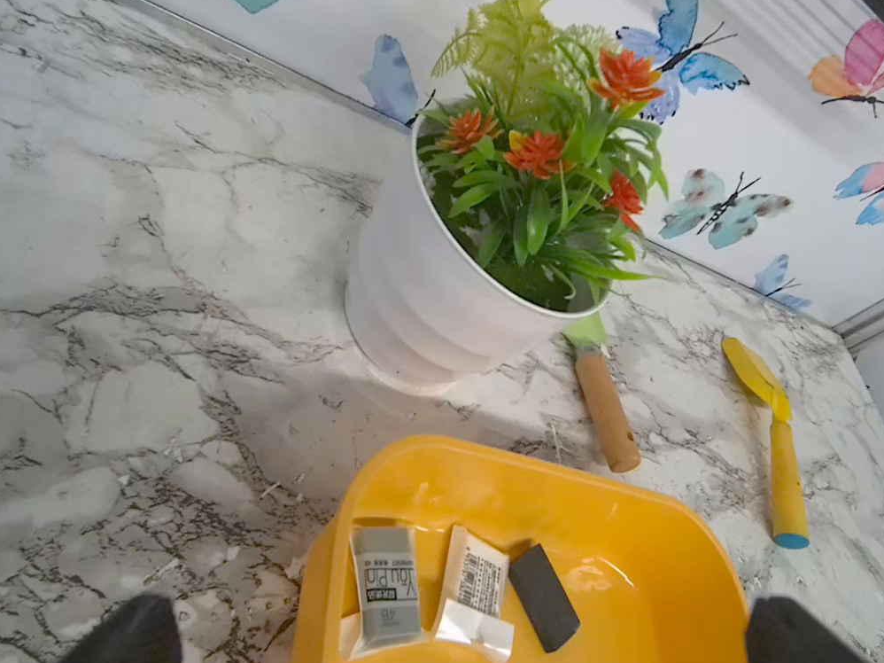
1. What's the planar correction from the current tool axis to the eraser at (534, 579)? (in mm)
right by 42 and down by 192
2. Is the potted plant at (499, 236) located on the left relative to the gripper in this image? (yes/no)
no
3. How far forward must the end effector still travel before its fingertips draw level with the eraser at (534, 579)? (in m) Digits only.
0.158
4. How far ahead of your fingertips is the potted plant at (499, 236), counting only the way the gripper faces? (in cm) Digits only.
19.4
